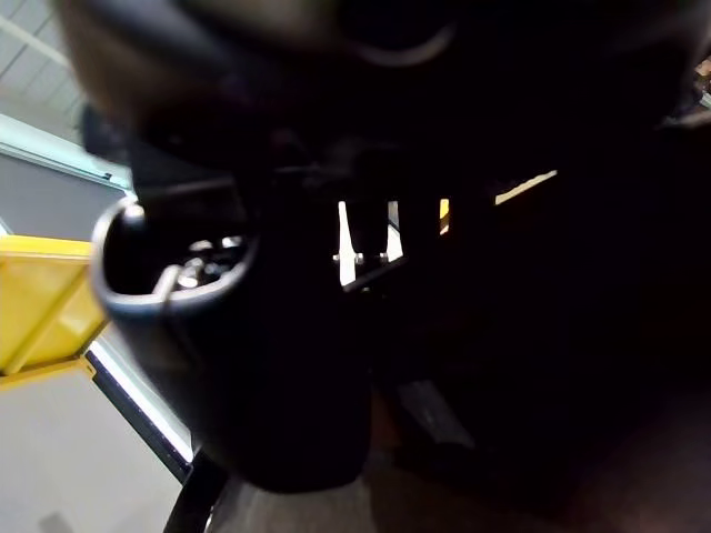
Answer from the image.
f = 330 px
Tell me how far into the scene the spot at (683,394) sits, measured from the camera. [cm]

About 7.7 cm.

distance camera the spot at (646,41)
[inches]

1.7 in from the camera.

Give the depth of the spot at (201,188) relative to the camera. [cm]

5.9 cm.

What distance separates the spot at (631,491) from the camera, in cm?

Somewhere near 7.7 cm.

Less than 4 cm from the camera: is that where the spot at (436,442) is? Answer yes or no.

No

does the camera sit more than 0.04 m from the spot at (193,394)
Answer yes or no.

Yes

